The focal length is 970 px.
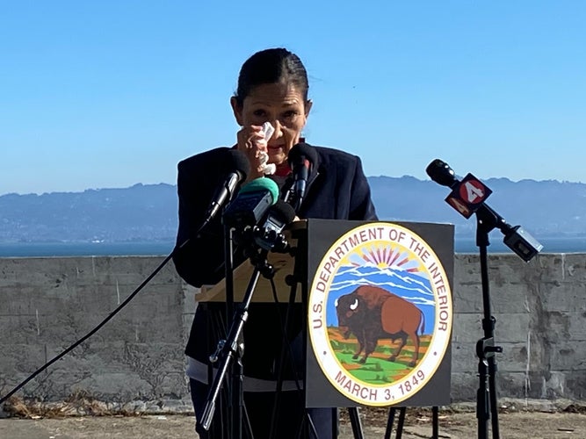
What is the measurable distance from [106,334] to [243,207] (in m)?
5.29

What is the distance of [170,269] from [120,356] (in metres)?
0.77

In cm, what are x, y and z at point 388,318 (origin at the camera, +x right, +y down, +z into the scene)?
(25, 26, 256)

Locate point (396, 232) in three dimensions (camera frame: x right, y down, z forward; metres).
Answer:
(0.28, 0.03, 2.62)

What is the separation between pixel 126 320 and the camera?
7.49 meters

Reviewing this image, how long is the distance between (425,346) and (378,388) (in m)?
0.18

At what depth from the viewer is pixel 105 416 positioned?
24.1 ft

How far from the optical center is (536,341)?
25.1 feet

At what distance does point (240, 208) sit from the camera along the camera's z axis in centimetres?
243

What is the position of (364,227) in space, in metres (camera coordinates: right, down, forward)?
(0.19, 0.02, 2.60)

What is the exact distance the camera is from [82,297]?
7465 millimetres

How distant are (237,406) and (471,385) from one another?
533 cm

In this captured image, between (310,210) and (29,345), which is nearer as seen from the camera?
(310,210)

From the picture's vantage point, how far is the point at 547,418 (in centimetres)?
744

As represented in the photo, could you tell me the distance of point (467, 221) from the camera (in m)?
3.33

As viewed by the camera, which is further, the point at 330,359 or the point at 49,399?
the point at 49,399

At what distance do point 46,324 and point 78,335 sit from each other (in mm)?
267

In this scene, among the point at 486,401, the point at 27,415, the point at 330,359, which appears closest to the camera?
the point at 330,359

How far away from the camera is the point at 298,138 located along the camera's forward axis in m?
3.19

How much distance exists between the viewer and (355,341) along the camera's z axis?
2.57 metres

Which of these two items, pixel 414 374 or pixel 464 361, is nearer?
pixel 414 374

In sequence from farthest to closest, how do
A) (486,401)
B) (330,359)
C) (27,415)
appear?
(27,415), (486,401), (330,359)

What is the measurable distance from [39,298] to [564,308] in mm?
4109
